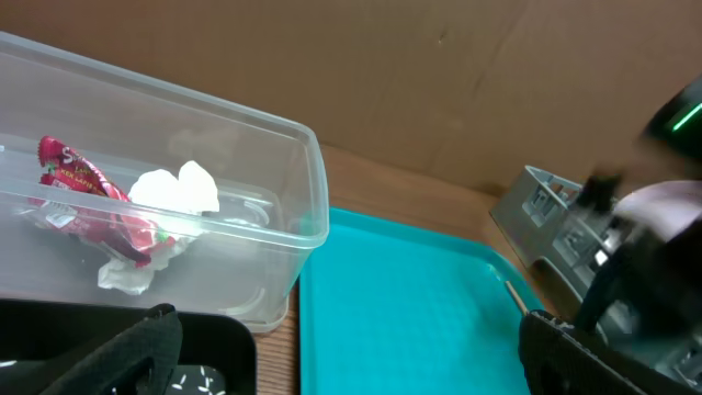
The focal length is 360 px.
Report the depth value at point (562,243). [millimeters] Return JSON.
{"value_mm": 490}
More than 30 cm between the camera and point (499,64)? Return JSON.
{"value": true}
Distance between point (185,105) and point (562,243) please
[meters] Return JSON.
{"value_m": 0.496}
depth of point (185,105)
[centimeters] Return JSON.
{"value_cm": 33.0}
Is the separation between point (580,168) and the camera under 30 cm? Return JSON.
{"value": false}
